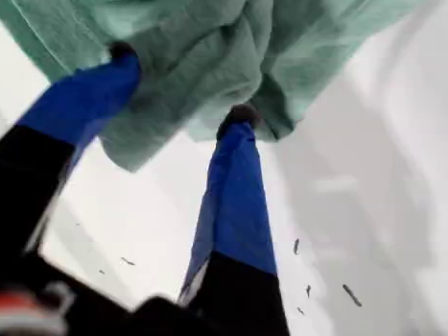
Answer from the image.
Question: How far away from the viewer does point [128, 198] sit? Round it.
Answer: About 31 centimeters

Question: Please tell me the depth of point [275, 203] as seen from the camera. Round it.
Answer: About 26 centimeters

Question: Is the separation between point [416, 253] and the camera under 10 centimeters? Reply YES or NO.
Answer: NO

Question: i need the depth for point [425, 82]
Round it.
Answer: About 20 centimeters

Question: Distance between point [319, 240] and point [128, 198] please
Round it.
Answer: About 12 centimeters

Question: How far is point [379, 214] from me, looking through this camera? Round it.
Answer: About 24 centimeters

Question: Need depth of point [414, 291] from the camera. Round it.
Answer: About 25 centimeters

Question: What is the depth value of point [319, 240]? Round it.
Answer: About 26 centimeters

